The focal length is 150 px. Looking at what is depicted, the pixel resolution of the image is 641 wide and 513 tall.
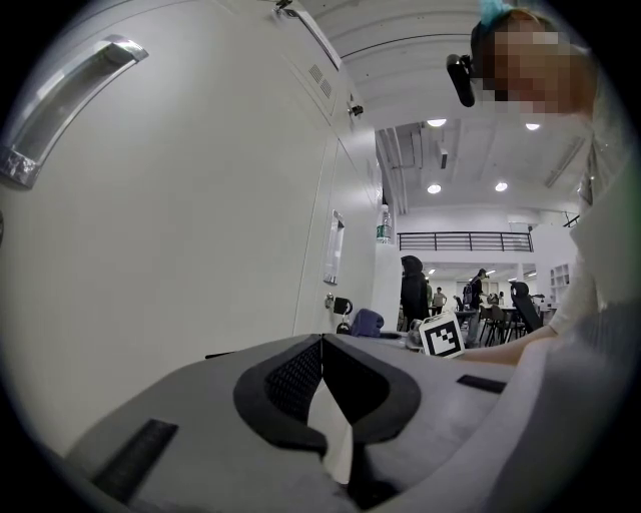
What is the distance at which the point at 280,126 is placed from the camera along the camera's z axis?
125 millimetres

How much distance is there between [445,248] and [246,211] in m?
6.582

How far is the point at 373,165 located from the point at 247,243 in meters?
0.552

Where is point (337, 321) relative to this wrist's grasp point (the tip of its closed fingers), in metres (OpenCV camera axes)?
(0.017, 0.051, 0.121)

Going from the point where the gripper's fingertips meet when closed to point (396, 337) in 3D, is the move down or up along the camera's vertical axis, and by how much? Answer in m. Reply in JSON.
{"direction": "down", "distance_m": 0.112}

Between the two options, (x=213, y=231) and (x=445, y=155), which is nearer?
(x=213, y=231)

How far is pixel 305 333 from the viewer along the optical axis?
0.163 meters

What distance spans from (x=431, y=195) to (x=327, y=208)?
252.89 inches

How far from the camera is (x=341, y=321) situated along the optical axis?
24.3cm

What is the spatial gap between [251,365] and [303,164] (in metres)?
0.187

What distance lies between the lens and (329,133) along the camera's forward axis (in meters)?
0.209

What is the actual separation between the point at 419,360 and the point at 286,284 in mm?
118

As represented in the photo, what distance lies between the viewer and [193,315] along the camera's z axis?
7.1 cm

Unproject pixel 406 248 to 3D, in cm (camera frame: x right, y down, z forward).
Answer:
(345.7, -29.3, 572.1)

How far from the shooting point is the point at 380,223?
63.0 cm

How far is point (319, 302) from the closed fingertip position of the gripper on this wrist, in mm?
79

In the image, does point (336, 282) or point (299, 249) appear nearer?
point (299, 249)

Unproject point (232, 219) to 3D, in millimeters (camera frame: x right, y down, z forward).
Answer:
(-62, -25, 95)

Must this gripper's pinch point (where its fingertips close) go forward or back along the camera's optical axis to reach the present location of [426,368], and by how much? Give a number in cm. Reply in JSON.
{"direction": "back", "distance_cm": 5.7}

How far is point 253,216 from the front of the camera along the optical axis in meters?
0.109

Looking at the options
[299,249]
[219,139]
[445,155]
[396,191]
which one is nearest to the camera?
[219,139]

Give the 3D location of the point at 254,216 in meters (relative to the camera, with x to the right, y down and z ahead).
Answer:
(-0.052, -0.031, 0.110)

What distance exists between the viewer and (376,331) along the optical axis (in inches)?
11.02

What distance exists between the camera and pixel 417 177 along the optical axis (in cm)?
428.8

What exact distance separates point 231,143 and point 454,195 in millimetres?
6690

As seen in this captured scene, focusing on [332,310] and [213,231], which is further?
[332,310]

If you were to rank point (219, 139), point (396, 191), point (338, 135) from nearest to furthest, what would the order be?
point (219, 139), point (338, 135), point (396, 191)
